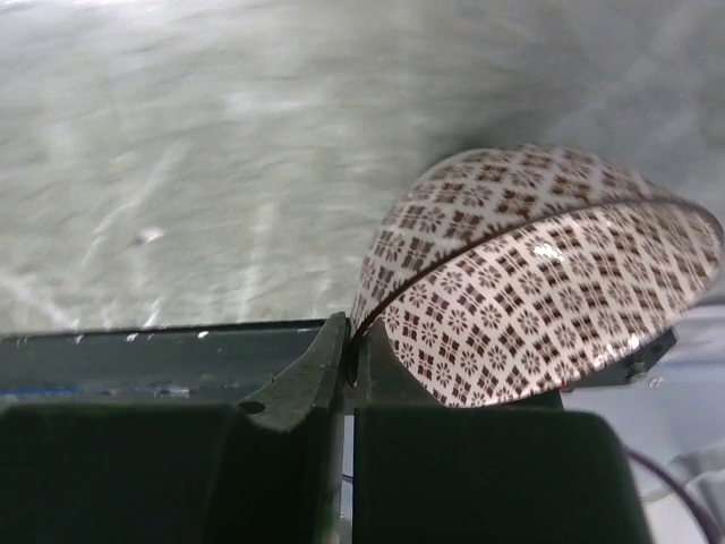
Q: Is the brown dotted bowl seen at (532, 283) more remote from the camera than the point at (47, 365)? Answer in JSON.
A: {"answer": false}
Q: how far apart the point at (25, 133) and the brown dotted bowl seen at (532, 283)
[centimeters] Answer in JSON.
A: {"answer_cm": 19}
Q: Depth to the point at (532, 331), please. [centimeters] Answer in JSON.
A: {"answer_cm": 19}
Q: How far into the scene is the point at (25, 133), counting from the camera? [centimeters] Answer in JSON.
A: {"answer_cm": 15}
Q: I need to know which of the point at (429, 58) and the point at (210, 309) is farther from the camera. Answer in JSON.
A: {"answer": "point at (210, 309)"}
